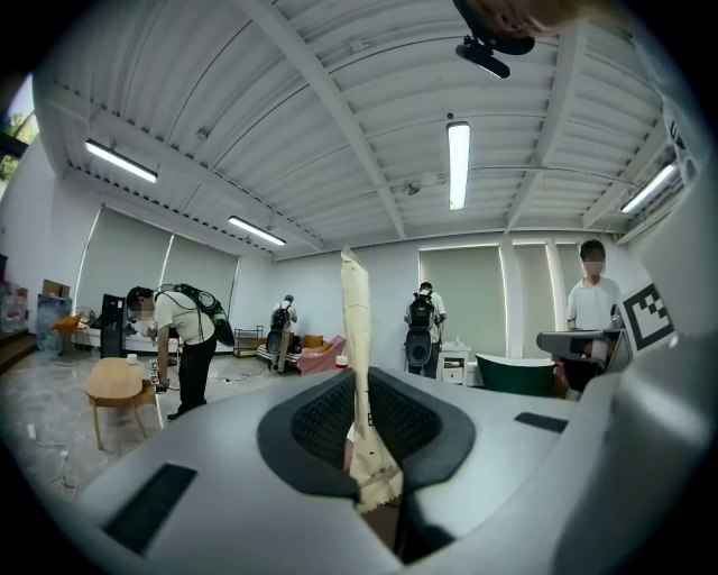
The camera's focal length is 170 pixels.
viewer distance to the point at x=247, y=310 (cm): 394
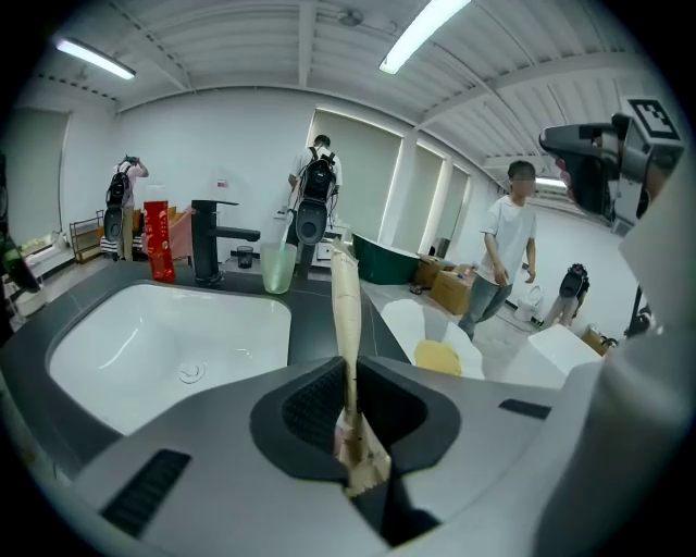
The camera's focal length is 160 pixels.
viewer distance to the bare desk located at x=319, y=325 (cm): 28
